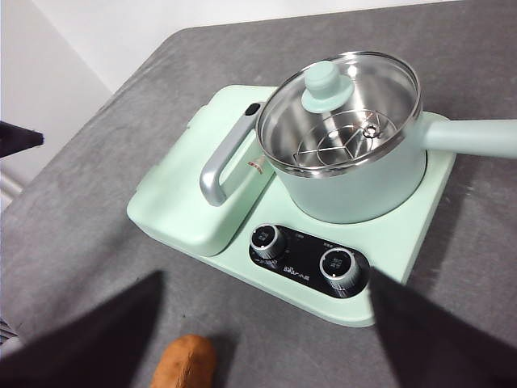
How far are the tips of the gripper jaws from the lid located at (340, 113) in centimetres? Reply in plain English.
Looks like 24.4 centimeters.

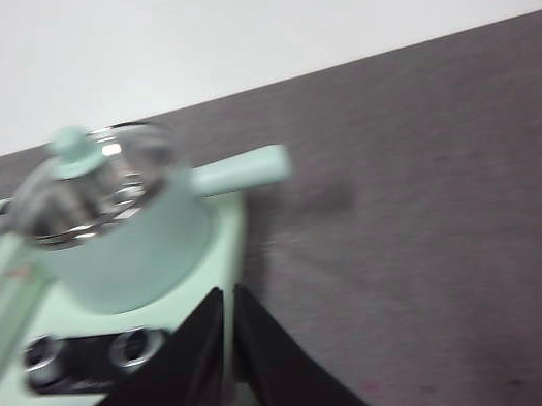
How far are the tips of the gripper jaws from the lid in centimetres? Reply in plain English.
Looks like 28.0 centimeters.

